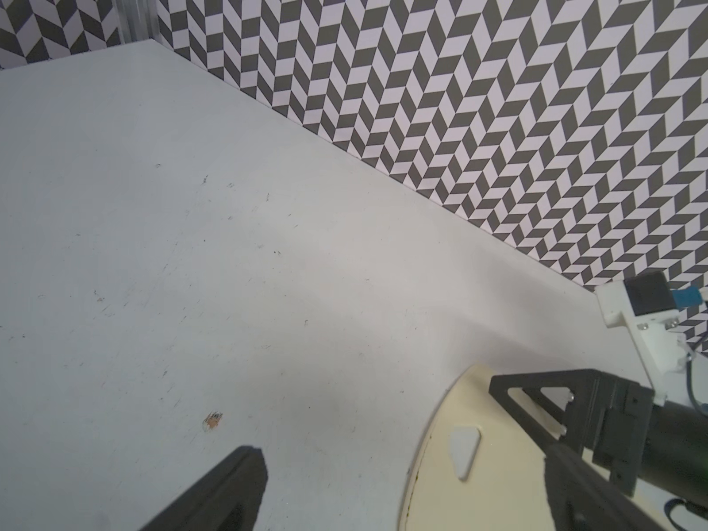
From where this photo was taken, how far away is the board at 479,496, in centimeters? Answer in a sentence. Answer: The estimated depth of the board at 479,496 from the camera is 22.6 cm.
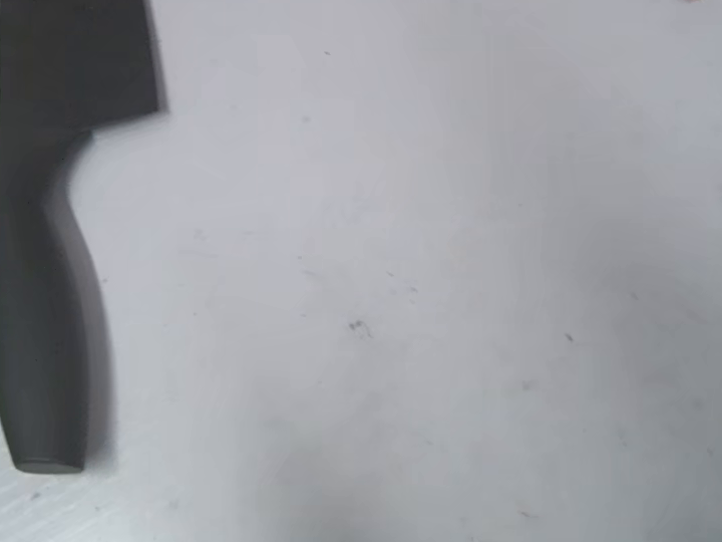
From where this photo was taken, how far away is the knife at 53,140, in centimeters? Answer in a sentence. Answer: The estimated depth of the knife at 53,140 from the camera is 22.8 cm.
